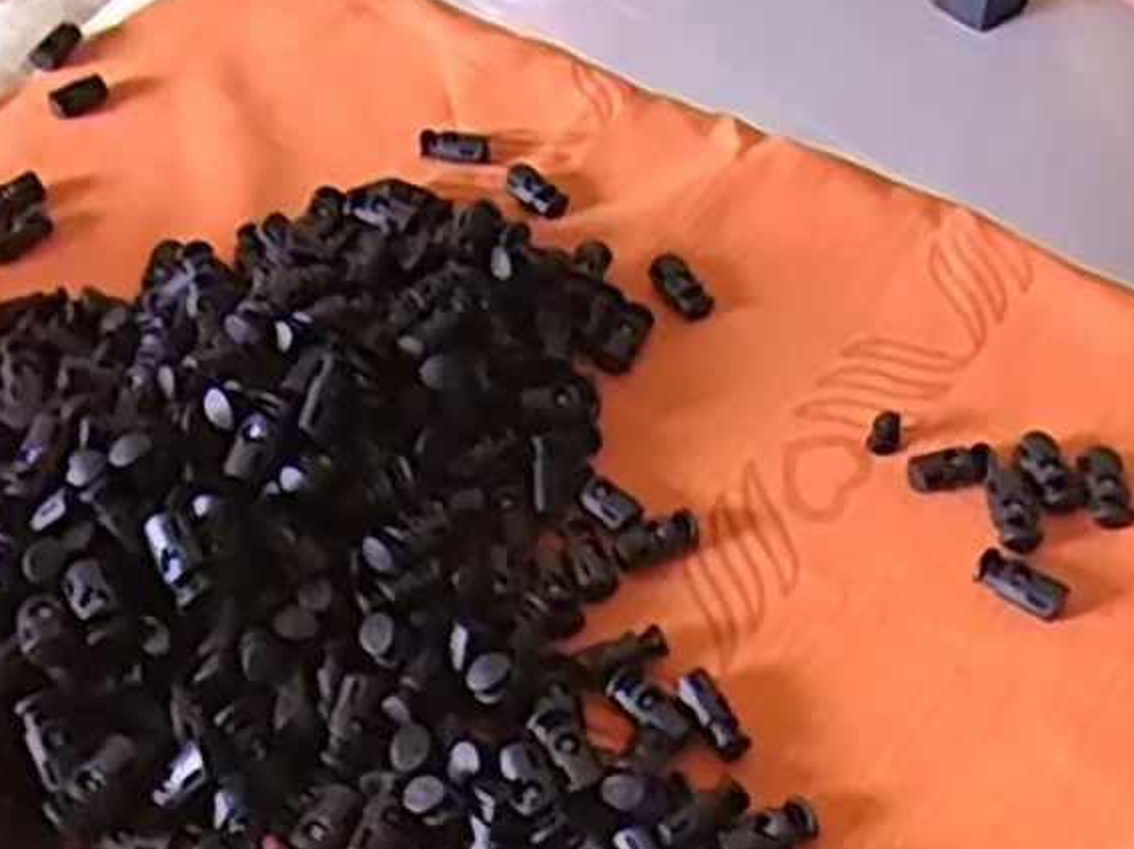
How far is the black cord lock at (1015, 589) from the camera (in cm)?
44.5
